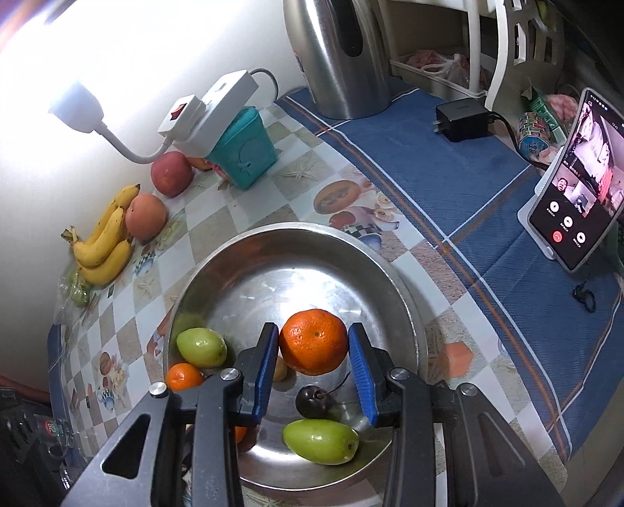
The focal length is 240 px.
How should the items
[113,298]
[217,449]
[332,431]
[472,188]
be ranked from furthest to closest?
[113,298] > [472,188] > [332,431] > [217,449]

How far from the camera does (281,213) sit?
0.262 metres

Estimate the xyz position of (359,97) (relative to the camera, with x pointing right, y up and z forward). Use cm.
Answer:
(6.9, 24.1, 27.1)

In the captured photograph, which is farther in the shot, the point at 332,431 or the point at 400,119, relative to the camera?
the point at 400,119

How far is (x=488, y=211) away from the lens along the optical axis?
19.1 cm

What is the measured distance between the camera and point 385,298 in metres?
0.176

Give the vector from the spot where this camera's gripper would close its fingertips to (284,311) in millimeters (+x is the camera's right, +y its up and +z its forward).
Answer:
(-26, -3, 88)

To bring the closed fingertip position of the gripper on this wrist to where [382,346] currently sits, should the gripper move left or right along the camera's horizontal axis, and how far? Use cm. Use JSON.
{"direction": "right", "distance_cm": 5.6}

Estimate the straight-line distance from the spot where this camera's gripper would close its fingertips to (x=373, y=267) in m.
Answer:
0.077

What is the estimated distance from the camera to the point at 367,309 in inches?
7.59

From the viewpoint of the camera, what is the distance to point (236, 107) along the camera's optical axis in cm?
21.2

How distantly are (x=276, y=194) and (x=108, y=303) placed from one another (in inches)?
14.09

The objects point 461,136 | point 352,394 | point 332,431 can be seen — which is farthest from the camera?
point 461,136

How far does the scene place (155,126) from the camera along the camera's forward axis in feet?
1.019

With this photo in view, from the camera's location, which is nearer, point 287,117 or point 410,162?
point 410,162

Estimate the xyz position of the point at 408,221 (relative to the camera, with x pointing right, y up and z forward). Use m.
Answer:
(0.093, 0.044, 0.213)

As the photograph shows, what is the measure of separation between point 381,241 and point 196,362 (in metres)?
0.205

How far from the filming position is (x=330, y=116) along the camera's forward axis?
1.014 feet

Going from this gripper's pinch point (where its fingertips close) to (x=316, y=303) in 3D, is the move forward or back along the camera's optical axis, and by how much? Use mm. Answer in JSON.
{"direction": "forward", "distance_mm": 82}

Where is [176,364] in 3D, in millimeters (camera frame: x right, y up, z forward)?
(-126, -91, 186)

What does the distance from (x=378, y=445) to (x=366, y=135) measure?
33.4 centimetres

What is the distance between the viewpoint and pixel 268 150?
28.1 centimetres

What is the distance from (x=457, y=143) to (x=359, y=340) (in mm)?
284

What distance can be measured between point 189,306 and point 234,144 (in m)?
0.184

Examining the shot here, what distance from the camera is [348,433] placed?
0.139 meters

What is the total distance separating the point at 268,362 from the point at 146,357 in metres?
0.269

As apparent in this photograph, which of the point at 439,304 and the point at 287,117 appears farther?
the point at 287,117
